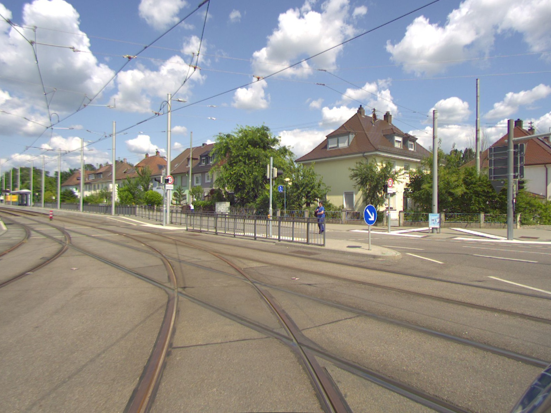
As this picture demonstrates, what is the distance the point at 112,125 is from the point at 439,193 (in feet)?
92.9

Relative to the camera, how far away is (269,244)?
12300 mm

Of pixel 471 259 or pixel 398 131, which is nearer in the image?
pixel 471 259

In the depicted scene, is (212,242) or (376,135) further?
(376,135)

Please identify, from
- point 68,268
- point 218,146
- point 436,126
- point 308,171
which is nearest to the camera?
point 68,268

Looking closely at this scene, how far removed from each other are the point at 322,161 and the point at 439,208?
1513 centimetres

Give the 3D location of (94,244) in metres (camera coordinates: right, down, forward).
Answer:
(-6.29, 1.27, 11.97)

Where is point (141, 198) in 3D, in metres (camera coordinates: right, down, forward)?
(-23.44, -1.45, 59.78)

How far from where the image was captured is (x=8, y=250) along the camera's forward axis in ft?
34.4

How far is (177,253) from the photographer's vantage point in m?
9.84

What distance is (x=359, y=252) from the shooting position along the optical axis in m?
9.76

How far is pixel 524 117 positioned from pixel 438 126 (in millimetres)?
26492

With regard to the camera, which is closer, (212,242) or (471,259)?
(471,259)

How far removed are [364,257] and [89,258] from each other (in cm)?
732

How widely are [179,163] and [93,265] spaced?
52616 mm

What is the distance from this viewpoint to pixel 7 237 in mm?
14139

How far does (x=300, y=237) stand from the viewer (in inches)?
574

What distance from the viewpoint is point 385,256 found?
9207 mm

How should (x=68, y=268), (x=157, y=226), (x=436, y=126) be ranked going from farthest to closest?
1. (x=436, y=126)
2. (x=157, y=226)
3. (x=68, y=268)

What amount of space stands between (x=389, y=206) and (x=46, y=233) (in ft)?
85.7

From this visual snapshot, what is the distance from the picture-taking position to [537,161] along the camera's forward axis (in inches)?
1400

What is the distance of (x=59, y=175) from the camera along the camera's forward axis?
49.7m

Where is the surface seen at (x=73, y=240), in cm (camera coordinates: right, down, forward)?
(-784, 126, 1336)
